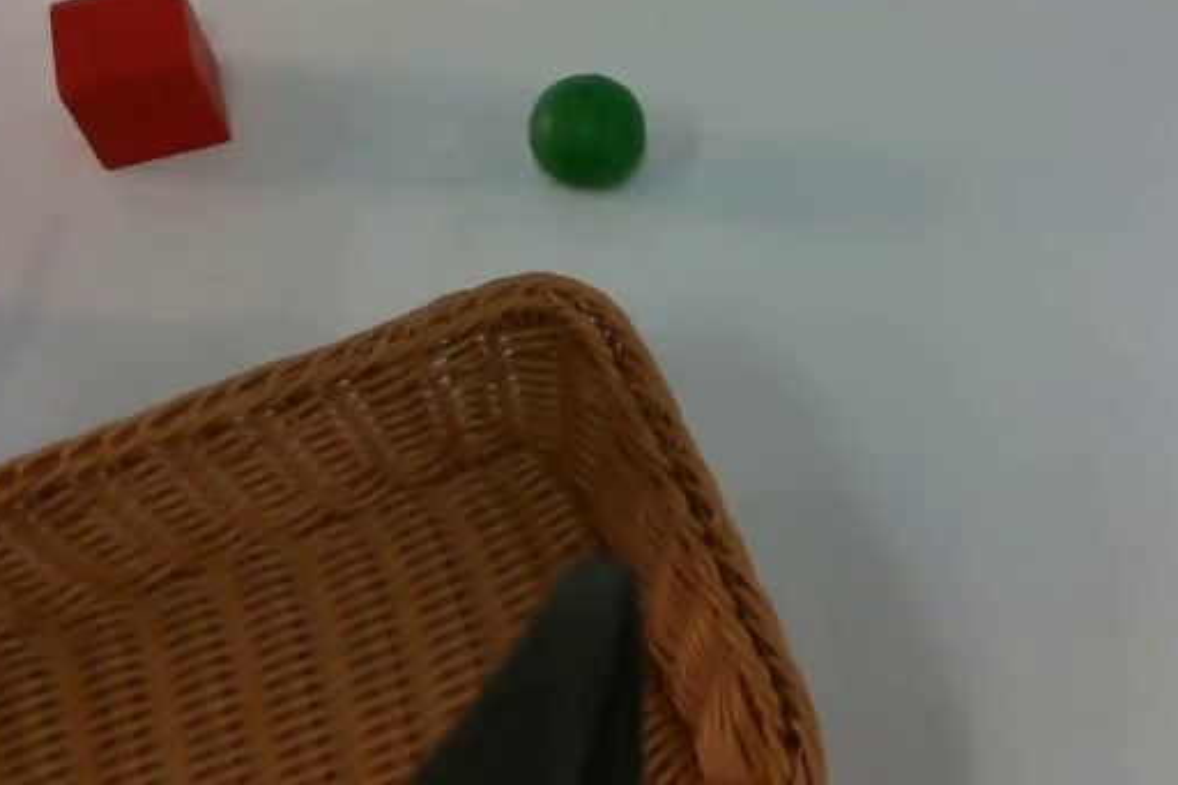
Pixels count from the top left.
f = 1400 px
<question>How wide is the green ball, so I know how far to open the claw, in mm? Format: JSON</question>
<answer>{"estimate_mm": 44}</answer>
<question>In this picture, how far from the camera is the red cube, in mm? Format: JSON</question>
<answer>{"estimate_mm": 524}</answer>
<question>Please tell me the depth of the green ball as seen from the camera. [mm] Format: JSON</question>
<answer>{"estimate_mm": 524}</answer>
